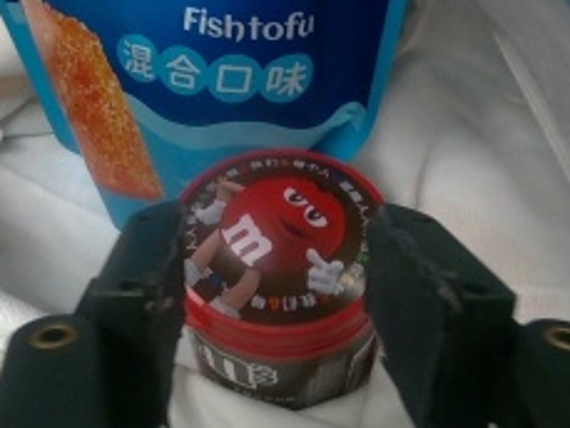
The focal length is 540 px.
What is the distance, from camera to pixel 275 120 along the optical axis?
0.545ft

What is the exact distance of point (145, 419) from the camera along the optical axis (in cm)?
7.6

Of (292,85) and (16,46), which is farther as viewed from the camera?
(16,46)

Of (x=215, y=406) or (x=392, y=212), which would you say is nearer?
(x=392, y=212)

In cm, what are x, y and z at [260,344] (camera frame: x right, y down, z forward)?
(-0.7, 3.3, 13.7)

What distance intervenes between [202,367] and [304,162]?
0.07m

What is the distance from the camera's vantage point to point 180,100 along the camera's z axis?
0.537ft

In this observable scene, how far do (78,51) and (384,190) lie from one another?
12.0cm

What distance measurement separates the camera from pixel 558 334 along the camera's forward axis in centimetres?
7.2

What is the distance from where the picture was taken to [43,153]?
0.27 m

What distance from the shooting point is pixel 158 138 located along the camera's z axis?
0.588 ft

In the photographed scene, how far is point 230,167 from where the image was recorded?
6.56 inches

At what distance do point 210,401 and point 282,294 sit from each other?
0.05 metres

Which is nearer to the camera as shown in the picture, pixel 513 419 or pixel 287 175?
pixel 513 419

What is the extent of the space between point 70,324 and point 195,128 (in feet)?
0.36

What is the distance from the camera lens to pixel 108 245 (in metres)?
0.24

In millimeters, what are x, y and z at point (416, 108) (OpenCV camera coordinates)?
(48, -39, 208)

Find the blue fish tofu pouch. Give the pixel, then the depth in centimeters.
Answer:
[195,38], 14.8 centimeters
